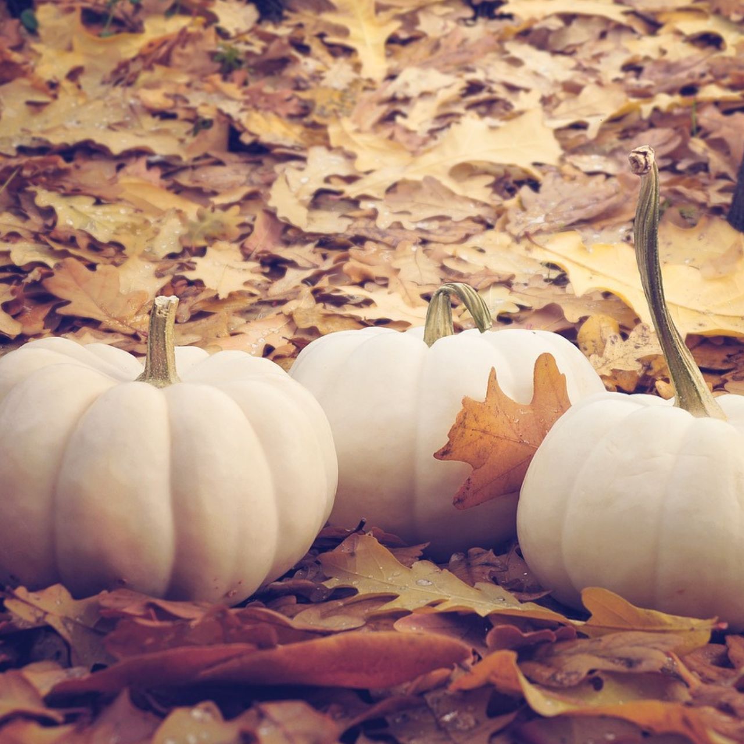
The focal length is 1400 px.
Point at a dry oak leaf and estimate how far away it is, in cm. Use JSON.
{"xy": [417, 585], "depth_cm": 44.8}
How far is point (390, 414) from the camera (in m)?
0.486
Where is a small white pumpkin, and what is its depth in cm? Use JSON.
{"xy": [419, 415], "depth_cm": 48.7}
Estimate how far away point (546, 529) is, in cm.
44.8
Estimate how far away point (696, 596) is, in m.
0.427
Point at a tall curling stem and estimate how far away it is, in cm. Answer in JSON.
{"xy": [656, 301], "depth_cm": 45.6}
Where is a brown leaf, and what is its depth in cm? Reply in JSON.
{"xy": [282, 664], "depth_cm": 38.2}
